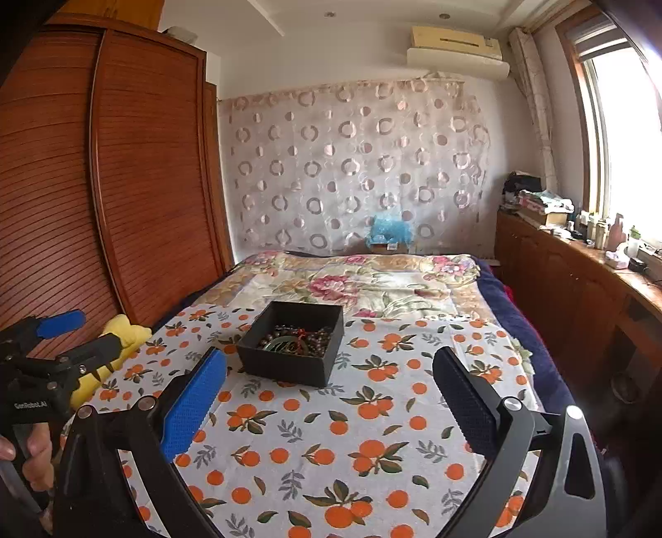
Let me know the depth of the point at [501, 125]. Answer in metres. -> 1.516 m
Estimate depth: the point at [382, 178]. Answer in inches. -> 77.9 in
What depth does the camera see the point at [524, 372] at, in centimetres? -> 28.6 cm
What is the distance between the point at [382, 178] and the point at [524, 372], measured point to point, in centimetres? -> 196.1 cm
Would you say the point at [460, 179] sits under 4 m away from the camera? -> Yes
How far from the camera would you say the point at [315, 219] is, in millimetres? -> 2213 mm
